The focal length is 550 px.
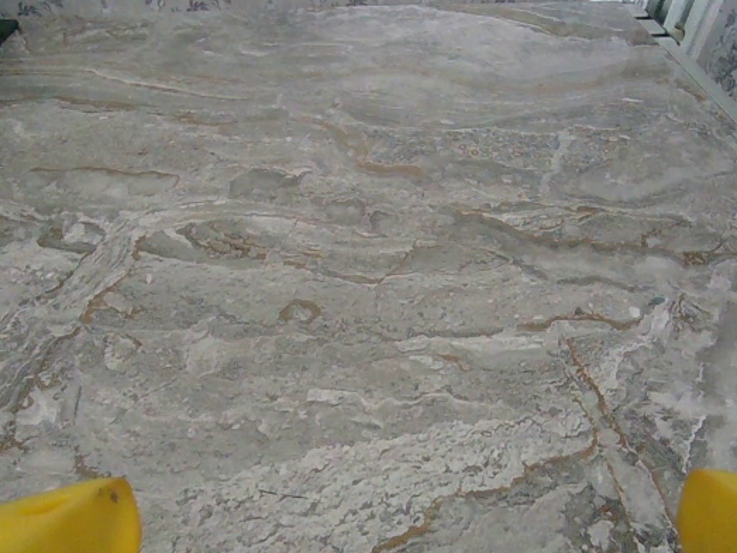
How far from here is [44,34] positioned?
13.91 inches

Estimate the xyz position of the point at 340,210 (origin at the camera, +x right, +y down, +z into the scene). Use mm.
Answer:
(-12, -28, 239)

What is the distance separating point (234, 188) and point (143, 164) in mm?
48

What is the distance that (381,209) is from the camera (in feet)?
0.786

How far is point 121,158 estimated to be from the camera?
0.266 metres

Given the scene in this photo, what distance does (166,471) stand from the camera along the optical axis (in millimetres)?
163

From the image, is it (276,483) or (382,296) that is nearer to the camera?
(276,483)

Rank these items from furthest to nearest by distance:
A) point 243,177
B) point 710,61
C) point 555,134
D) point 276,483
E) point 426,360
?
point 710,61, point 555,134, point 243,177, point 426,360, point 276,483

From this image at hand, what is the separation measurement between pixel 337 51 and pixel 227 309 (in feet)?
0.667

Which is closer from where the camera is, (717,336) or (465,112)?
(717,336)

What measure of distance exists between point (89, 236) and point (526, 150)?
7.88 inches

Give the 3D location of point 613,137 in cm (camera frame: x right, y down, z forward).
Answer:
(12.6, -7.1, 27.6)

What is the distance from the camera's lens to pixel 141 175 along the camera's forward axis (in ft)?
0.843

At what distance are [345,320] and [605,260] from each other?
108 mm

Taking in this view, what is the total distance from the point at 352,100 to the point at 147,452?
0.206 metres

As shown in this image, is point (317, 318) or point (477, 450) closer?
point (477, 450)

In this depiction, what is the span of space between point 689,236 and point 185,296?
0.679ft

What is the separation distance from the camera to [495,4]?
38.6 cm

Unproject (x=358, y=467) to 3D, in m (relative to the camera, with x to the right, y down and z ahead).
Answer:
(-0.003, 0.057, 0.162)

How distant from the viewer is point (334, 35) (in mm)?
352

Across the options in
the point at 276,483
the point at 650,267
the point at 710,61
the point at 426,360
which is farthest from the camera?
the point at 710,61

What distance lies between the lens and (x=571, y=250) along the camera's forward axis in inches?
8.71

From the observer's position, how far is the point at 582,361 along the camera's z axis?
185mm
